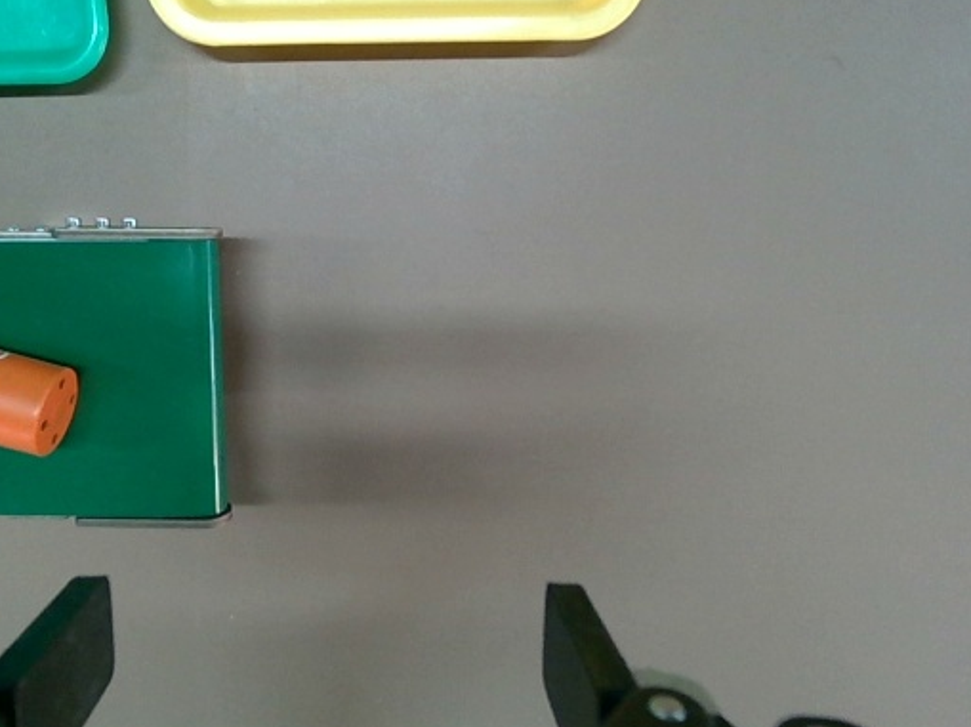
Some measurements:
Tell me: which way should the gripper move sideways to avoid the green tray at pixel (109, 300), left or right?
right
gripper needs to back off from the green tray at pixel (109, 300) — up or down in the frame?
down
